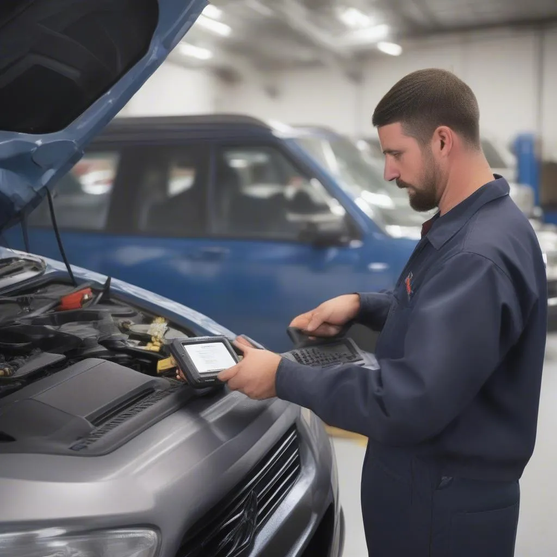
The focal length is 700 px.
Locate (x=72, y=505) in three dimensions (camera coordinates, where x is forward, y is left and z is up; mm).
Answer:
(1134, 332, -365)

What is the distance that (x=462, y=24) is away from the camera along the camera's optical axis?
14.0m

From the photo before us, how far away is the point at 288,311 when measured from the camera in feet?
11.9

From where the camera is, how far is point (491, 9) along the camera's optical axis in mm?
12945

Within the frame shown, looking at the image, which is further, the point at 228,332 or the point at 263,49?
the point at 263,49

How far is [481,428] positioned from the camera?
4.20 feet

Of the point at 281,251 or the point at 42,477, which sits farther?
the point at 281,251

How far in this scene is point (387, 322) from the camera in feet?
4.85

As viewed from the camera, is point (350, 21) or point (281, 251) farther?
point (350, 21)

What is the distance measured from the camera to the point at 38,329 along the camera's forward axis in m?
1.78

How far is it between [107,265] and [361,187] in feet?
4.94

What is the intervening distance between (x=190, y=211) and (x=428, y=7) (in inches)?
417

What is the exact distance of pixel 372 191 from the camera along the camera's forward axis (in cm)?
380

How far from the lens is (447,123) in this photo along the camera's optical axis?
1.30m

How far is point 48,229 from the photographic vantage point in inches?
162

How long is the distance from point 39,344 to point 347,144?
8.78ft

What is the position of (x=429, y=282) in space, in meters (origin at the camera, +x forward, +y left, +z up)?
(1.24, -0.27, -0.01)

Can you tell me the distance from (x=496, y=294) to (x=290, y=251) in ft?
8.19

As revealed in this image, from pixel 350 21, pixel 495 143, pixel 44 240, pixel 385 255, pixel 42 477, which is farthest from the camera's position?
pixel 350 21

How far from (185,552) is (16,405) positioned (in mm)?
449

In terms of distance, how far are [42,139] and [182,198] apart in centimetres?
218

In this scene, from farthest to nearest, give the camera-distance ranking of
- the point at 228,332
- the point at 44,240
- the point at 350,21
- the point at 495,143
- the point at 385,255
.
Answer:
1. the point at 350,21
2. the point at 495,143
3. the point at 44,240
4. the point at 385,255
5. the point at 228,332

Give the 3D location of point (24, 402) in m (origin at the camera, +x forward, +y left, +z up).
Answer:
(1.39, 0.50, -0.25)
